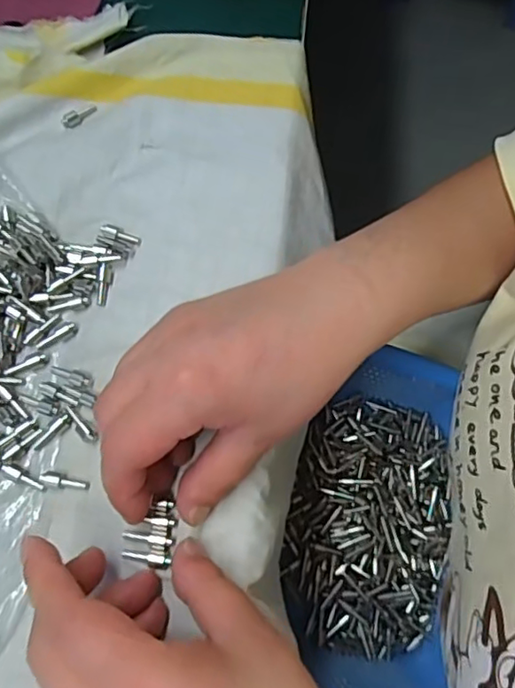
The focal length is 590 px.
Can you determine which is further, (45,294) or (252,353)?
(45,294)

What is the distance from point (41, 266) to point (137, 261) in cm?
5.1

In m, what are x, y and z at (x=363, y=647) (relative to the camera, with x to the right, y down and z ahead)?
(0.069, 0.198, 0.410)

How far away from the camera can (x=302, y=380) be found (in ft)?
0.778

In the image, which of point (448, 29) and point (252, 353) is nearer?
point (252, 353)

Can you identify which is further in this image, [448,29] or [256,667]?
[448,29]

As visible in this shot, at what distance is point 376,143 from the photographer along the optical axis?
182.1 cm

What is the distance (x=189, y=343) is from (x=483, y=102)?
5.685ft

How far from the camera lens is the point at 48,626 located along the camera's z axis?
0.213m

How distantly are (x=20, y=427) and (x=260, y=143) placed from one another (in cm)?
20.2

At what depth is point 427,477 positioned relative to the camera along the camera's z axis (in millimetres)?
427

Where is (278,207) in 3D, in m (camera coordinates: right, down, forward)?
(0.012, -0.077, 0.325)

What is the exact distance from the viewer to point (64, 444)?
0.293 m

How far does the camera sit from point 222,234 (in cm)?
32.1

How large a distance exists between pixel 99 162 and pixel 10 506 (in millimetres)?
193

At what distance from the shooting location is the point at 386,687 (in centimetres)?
37.7

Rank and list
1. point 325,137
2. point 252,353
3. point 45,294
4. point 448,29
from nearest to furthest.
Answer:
point 252,353
point 45,294
point 448,29
point 325,137

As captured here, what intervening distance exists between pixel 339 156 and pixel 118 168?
1.636 metres

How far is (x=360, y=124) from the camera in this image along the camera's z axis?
5.805ft

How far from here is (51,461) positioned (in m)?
0.292

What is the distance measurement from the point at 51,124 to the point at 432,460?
0.338 m

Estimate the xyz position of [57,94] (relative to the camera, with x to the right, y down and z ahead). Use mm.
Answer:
(-123, -153, 347)

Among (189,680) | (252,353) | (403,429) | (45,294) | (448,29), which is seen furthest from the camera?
(448,29)
